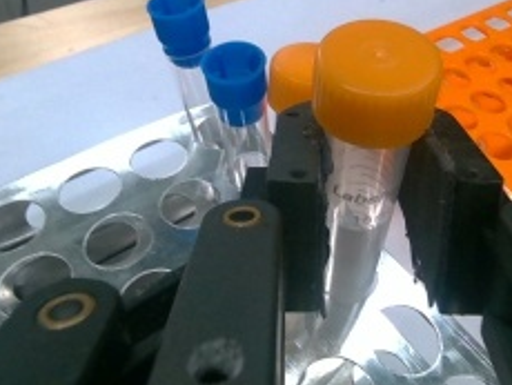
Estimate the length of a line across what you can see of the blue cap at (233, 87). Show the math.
Physical size ≈ 2.1 cm
Edge pixels: (233, 43), (233, 123)
Apparent size = 123 − 43 = 80 px
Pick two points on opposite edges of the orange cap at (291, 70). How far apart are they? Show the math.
Physical size ≈ 1.3 cm
Edge pixels: (289, 106), (294, 44)
Apparent size = √((294 − 289)² + (106 − 44)²) = 62 px
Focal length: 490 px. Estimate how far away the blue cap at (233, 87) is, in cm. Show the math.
Distance = focal length × physical size ÷ apparent size = 490 × 2.1 ÷ 80 = 12.9 cm
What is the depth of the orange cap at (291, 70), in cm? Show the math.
Distance = focal length × physical size ÷ apparent size = 490 × 1.3 ÷ 62 = 10.3 cm
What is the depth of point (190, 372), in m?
0.047
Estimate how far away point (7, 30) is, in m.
0.372
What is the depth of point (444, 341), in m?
0.116
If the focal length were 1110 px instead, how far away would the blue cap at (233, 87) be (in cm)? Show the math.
Distance = focal length × physical size ÷ apparent size = 1110 × 2.1 ÷ 80 = 29.1 cm
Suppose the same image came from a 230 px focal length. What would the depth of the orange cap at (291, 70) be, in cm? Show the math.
Distance = focal length × physical size ÷ apparent size = 230 × 1.3 ÷ 62 = 4.8 cm
